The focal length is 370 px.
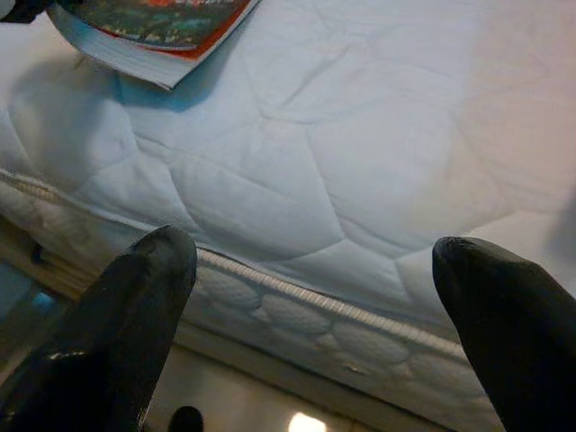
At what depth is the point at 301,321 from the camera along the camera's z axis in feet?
1.126

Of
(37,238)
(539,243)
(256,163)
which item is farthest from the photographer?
(37,238)

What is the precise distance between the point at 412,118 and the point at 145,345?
0.251 metres

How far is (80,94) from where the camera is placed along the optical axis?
1.074 ft

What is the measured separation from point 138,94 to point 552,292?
1.080 feet

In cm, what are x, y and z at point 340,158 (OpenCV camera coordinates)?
(3.6, -3.8, 26.4)

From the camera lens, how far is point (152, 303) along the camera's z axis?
7.0 centimetres

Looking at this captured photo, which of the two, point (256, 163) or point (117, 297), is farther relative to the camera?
point (256, 163)

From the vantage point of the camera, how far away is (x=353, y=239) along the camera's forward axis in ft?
0.854

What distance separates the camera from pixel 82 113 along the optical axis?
0.324 m

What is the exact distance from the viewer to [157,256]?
0.078m

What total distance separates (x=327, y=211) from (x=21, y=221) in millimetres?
427

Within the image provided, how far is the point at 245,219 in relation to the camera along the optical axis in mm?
284

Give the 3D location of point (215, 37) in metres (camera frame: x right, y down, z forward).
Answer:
(-0.063, -0.148, 0.310)

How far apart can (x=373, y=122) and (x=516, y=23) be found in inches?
6.73

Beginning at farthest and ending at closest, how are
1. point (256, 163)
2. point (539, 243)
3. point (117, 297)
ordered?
point (256, 163)
point (539, 243)
point (117, 297)

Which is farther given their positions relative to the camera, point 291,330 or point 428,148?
point 291,330

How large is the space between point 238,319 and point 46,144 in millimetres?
261

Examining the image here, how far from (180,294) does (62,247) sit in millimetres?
480

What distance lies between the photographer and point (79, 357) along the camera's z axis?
0.054m

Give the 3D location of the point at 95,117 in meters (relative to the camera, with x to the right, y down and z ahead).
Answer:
(-0.171, -0.083, 0.321)

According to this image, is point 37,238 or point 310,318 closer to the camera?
point 310,318

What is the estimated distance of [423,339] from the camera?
28.3 centimetres
